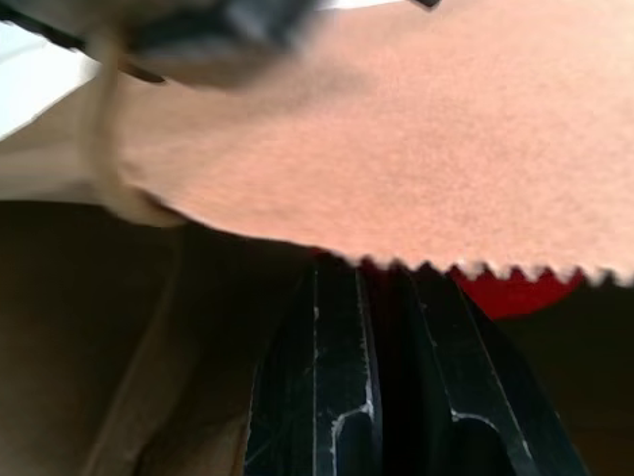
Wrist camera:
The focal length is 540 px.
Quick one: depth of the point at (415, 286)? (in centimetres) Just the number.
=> 7.1
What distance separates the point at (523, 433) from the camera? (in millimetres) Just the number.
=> 58
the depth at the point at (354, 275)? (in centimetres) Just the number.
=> 7.2
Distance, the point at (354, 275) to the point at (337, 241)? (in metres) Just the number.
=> 0.005
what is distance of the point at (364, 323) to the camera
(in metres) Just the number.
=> 0.067
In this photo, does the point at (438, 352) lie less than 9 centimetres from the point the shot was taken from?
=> yep
